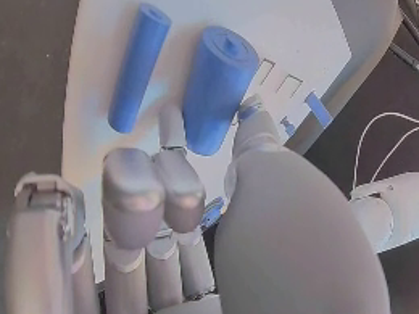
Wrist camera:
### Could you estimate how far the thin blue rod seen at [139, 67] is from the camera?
About 0.083m

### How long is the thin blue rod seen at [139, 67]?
About 0.049m

